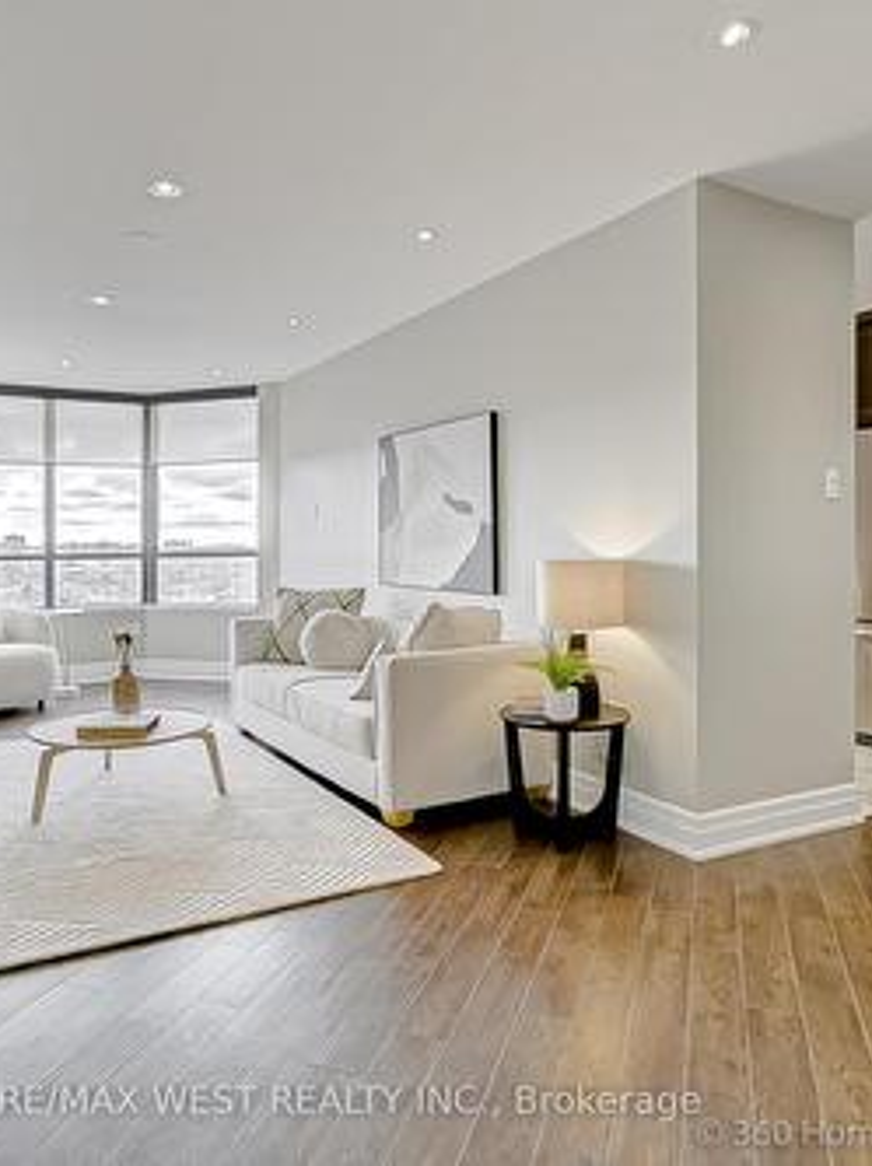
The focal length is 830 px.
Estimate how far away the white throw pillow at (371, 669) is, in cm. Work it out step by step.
Edge pixels: (387, 637), (360, 700)
True size ≈ 34.2 cm
Apparent size = √((387 − 360)² + (700 − 637)²) = 69 px
Distance = focal length × true size ÷ apparent size = 830 × 34.2 ÷ 69 = 411.4 cm
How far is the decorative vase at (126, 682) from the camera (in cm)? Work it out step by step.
Edge pixels: (126, 639), (126, 716)
True size ≈ 37.6 cm
Apparent size = 716 − 639 = 77 px
Distance = focal length × true size ÷ apparent size = 830 × 37.6 ÷ 77 = 405.3 cm
